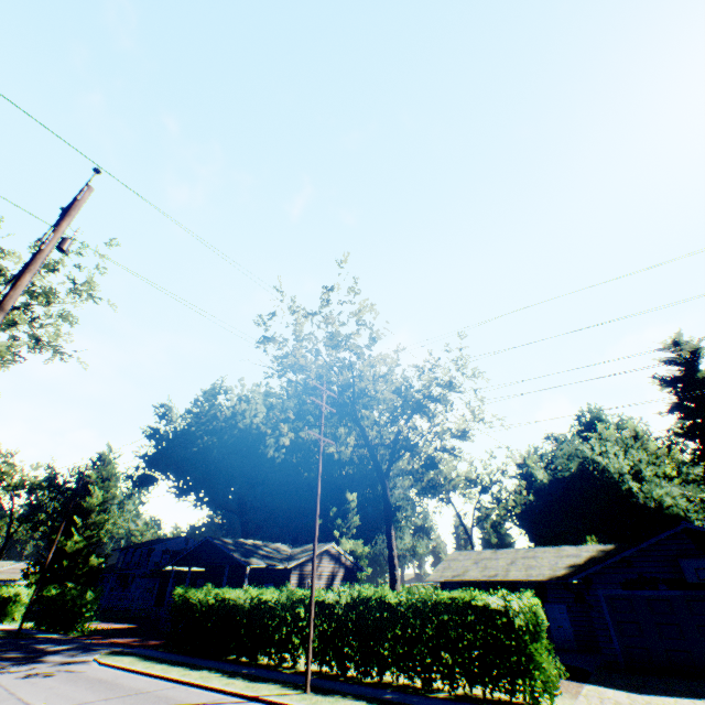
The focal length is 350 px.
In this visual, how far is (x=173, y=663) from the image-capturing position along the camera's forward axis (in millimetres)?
16109

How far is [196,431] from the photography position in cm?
5553

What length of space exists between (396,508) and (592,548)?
135ft

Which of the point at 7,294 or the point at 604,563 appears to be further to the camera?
the point at 604,563

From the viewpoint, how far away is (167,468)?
63.7m

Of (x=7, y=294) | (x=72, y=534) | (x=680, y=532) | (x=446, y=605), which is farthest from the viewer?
(x=72, y=534)

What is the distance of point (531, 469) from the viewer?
54031mm

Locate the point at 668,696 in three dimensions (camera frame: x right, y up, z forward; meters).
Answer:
(10.84, -11.83, 12.11)

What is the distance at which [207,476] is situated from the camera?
5275cm

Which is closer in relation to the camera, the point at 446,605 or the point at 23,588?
the point at 446,605

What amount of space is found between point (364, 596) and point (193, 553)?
78.5ft

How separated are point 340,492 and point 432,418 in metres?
27.2

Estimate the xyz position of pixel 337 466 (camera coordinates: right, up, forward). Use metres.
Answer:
(-2.25, -17.27, 53.41)

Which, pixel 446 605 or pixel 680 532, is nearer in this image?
pixel 446 605

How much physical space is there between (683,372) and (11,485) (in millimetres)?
83858

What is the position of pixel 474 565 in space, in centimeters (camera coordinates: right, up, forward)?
(928, -1625, 2688)

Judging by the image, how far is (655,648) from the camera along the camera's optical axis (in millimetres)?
15930

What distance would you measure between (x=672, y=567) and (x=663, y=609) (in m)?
1.90

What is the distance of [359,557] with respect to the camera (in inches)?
2003

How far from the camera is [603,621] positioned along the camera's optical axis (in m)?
17.2

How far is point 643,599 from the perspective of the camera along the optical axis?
1681 centimetres

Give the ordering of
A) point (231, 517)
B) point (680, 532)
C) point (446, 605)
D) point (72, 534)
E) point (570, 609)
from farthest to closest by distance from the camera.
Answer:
point (231, 517) → point (72, 534) → point (570, 609) → point (680, 532) → point (446, 605)

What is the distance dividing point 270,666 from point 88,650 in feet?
37.9
